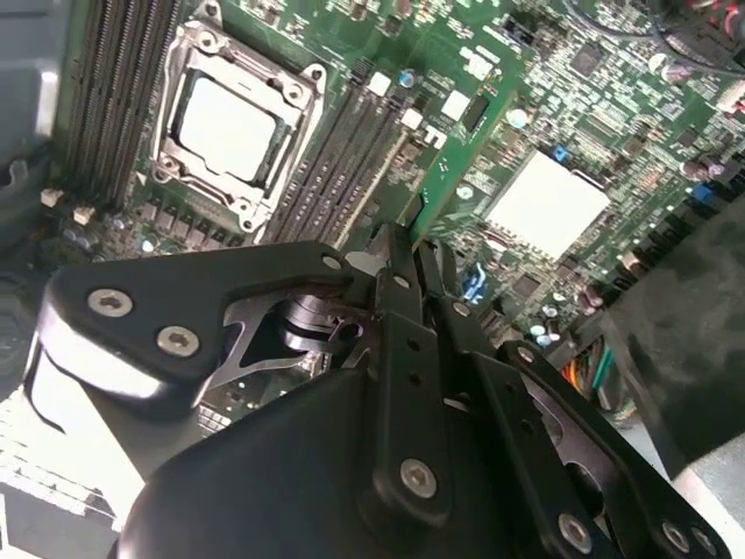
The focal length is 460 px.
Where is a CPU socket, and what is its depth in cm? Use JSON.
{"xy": [239, 117], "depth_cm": 23.1}
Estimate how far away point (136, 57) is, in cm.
22.6
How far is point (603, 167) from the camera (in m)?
0.223
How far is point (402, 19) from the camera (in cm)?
20.4
